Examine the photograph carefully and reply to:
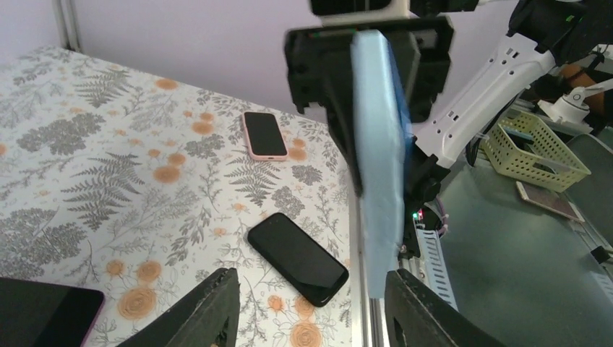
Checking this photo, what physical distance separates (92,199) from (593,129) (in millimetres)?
1631

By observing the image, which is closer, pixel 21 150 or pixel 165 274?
pixel 165 274

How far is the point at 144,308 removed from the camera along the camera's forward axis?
357 mm

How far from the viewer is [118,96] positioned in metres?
0.625

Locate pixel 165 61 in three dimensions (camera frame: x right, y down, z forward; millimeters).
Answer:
(-345, -269, 752)

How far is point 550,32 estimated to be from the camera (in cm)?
38.0

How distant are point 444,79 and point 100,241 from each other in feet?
1.421

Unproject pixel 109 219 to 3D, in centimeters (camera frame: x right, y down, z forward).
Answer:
(-27.2, 6.4, 42.5)

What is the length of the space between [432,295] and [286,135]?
2.055 ft

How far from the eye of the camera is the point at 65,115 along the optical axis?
54.5 centimetres

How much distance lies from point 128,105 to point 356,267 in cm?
52.9

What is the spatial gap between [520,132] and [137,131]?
1.044m

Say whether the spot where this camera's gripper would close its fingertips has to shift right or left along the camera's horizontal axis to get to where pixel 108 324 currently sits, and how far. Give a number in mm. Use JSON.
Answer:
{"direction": "left", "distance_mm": 218}

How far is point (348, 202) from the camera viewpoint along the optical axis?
58.3cm

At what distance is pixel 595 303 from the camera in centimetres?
56.0

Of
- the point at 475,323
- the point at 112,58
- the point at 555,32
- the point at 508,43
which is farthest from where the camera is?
the point at 112,58

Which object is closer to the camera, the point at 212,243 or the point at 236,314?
the point at 236,314

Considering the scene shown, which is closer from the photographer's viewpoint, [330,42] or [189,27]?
[330,42]

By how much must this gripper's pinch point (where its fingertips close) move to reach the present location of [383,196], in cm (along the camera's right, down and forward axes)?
(2.6, -2.5, 2.0)

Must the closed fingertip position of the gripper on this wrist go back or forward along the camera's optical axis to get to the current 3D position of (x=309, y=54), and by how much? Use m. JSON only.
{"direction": "forward", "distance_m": 0.088}

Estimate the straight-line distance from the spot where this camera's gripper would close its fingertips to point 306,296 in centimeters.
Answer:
35.0

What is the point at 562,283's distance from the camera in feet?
1.892

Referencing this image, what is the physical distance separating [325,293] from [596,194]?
2.758 feet

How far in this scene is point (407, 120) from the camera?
111mm

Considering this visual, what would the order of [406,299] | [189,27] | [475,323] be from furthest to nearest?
[189,27] > [475,323] > [406,299]

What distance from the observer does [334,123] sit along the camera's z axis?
21.3 cm

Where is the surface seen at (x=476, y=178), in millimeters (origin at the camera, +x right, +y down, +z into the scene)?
(413, 15, 765)
